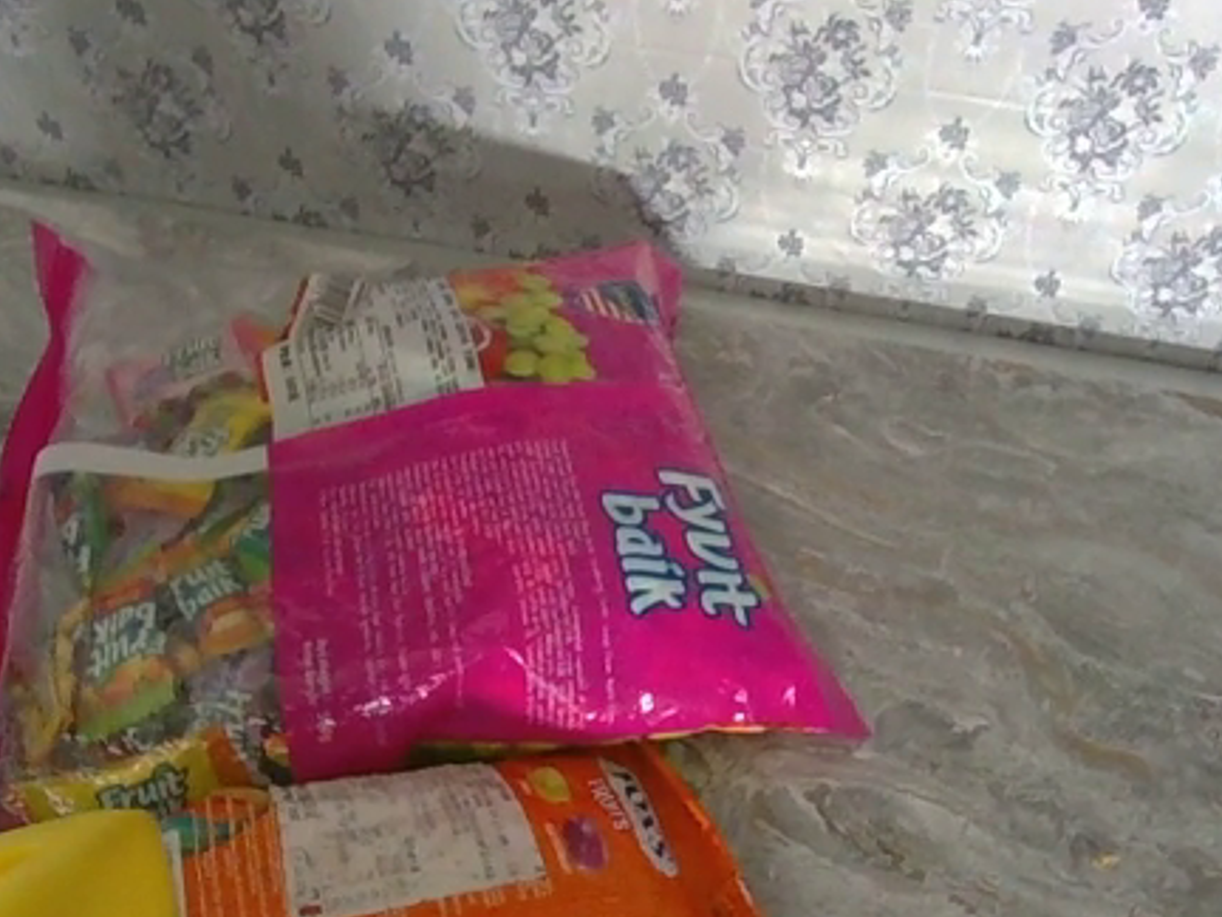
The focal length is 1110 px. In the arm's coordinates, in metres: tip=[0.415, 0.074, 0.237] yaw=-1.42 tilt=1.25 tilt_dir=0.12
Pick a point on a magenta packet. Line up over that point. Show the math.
Magenta packet: pixel (507, 525)
Spot straight below the gripper: below the image
Error right in the image ~ -0.045 m
Error up in the image ~ 0.170 m
Image right, in the arm's axes = (cos(yaw), sin(yaw)) = (cos(-1.42), sin(-1.42)) = (0.150, -0.989)
Image up, in the arm's axes = (-sin(yaw), cos(yaw)) = (0.989, 0.150)
Move = error right * image right + error up * image up = -0.045 * (0.150, -0.989) + 0.170 * (0.989, 0.150) = (0.161, 0.070) m
Target = tip + move = (0.415, 0.074) + (0.161, 0.070) = (0.576, 0.144) m
Length of the move = sqrt(0.161**2 + 0.070**2) = 0.176 m
Lined up already (within 0.02 m)? 0.176 >= 0.02, so no
